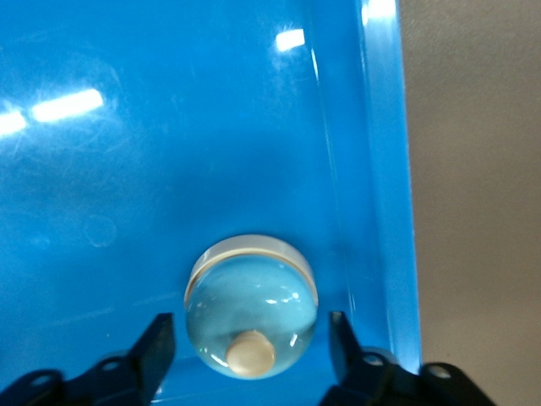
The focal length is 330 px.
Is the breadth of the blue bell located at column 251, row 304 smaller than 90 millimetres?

Yes.

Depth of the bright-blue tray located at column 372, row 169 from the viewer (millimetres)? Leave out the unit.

124

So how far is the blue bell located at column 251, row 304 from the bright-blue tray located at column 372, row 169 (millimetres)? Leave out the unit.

71

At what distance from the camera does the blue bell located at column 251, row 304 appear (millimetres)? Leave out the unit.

131

